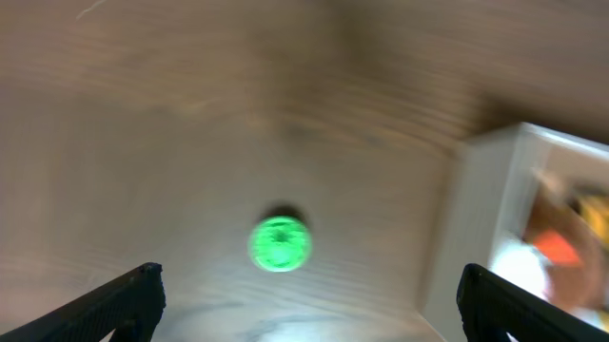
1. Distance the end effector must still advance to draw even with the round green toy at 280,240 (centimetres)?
For the fingertips to be even with the round green toy at 280,240, the arm must advance 16.3 cm.
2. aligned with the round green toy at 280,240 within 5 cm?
no
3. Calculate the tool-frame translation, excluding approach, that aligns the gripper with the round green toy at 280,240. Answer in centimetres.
To line the gripper up with the round green toy at 280,240 in its own frame, it should move 2.5 cm left and 11.6 cm down.
